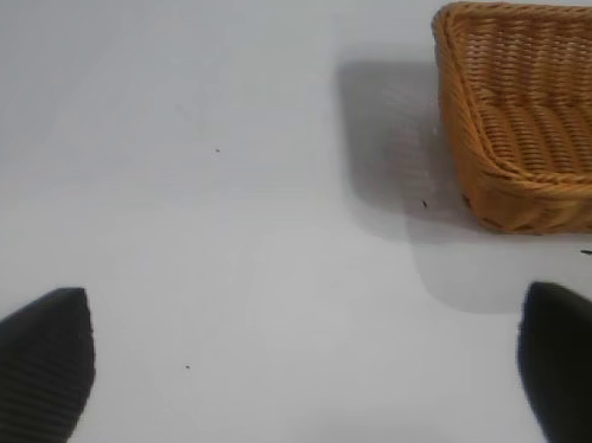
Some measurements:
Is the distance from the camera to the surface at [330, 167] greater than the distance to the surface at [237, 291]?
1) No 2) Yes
2) Yes
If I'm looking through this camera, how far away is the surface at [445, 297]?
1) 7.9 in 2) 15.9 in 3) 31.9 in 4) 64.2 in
2) 15.9 in
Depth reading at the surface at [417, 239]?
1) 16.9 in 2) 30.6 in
1) 16.9 in
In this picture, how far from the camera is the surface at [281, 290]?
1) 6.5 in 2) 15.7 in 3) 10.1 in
2) 15.7 in
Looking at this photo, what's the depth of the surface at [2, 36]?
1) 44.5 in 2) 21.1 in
2) 21.1 in
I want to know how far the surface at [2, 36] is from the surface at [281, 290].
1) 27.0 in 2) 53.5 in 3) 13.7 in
3) 13.7 in
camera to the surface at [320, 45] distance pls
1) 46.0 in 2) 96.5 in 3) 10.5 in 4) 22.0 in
4) 22.0 in
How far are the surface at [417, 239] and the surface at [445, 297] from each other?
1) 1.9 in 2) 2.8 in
1) 1.9 in
